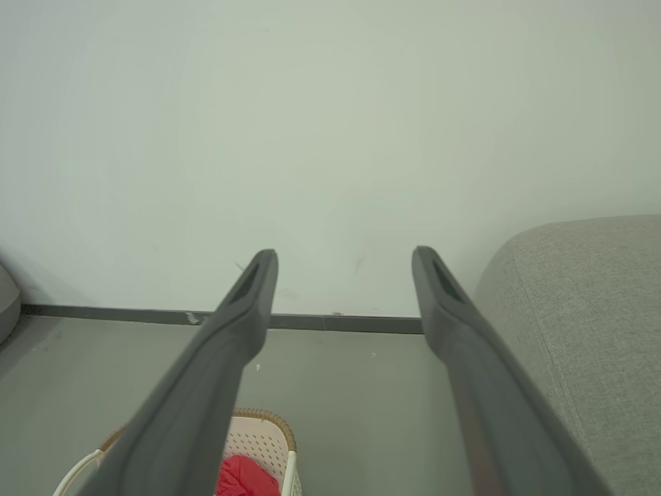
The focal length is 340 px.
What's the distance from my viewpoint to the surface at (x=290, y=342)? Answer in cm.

Roughly 78.2 centimetres from the viewpoint.

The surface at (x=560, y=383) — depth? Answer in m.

Looks like 0.256 metres.

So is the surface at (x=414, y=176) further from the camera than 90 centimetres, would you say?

no

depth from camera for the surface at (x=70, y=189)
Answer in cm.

72.1 centimetres.

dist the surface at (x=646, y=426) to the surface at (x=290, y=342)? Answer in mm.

654 millimetres

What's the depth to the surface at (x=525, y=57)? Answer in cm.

Roughly 41.1 centimetres from the viewpoint.

